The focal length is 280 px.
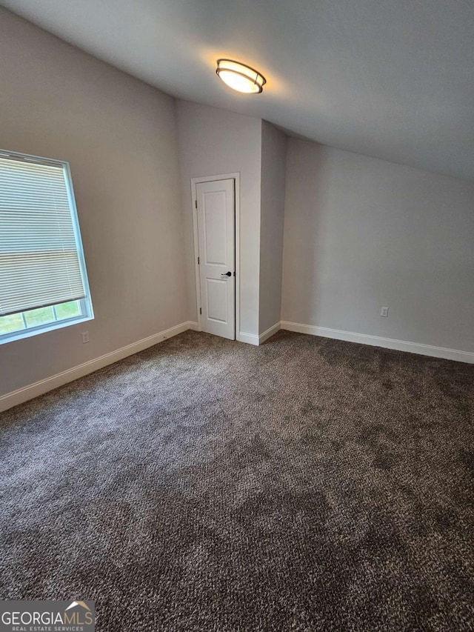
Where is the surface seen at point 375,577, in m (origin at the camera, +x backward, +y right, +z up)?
(-1.18, 0.59, -1.12)

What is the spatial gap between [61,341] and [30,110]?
6.36 feet

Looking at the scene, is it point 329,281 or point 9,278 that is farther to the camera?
point 329,281

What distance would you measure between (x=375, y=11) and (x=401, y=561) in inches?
86.1

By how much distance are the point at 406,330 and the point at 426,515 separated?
2332 millimetres

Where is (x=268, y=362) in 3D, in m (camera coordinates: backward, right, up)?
(-3.08, 0.35, -0.52)

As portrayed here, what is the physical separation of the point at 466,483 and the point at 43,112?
4.02 metres

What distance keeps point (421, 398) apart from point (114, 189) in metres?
3.58

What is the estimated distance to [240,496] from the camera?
154cm

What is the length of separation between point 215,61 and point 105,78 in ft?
4.85

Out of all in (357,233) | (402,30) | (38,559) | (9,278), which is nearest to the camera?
(402,30)

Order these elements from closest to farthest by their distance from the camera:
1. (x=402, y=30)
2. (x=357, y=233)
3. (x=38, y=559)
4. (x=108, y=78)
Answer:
(x=402, y=30) → (x=38, y=559) → (x=108, y=78) → (x=357, y=233)

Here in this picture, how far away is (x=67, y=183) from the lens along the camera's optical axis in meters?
2.52

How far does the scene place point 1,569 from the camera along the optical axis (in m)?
1.21

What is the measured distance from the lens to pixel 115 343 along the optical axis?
10.4 ft

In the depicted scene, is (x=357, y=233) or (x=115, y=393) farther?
(x=357, y=233)

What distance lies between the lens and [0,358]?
7.37 feet

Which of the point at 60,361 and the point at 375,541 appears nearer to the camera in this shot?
the point at 375,541

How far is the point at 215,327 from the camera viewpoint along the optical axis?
3.87 m

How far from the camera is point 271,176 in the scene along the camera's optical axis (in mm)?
3213

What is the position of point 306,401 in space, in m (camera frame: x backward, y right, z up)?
(-2.40, 0.61, -0.74)

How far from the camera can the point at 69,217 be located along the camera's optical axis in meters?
2.57

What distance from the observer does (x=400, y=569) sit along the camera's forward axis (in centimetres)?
121
